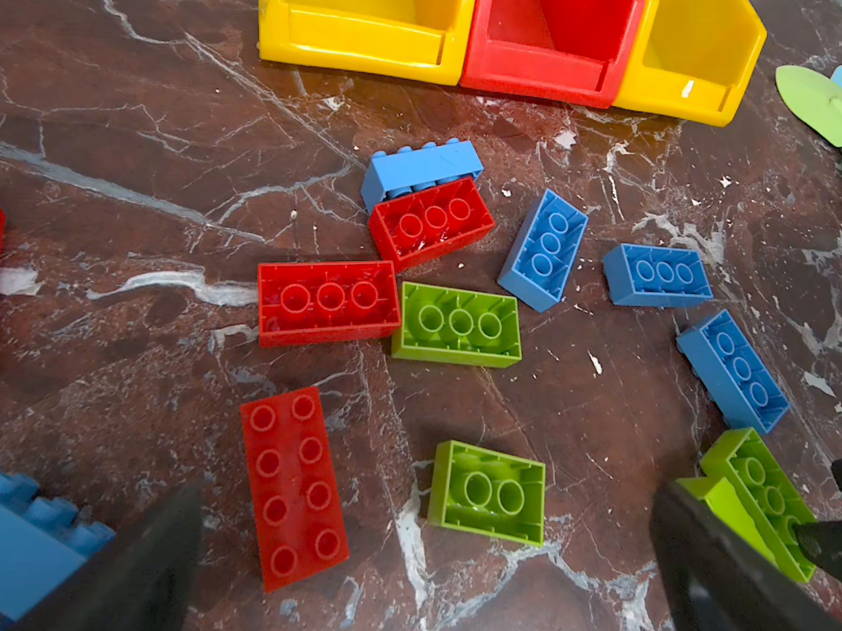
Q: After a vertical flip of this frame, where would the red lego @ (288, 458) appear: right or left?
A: left
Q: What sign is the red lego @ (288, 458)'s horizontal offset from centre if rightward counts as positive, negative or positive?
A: negative
